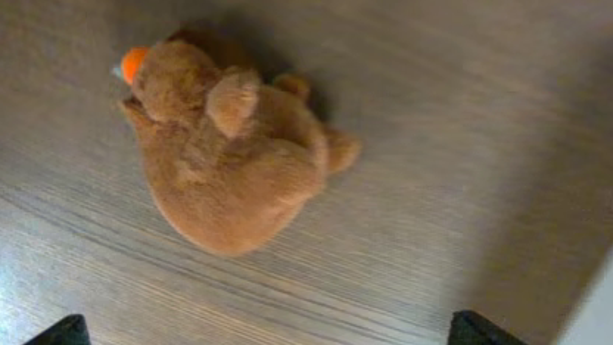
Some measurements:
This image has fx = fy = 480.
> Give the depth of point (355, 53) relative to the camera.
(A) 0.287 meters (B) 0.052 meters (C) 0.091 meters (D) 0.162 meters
A
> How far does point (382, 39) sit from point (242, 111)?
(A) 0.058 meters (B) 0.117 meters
B
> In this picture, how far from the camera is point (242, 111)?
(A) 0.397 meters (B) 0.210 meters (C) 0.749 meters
B
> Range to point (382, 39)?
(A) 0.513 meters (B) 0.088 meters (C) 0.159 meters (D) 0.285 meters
D
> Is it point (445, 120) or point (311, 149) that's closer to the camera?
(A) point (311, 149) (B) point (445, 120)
A
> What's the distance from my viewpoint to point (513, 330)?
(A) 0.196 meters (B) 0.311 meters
B
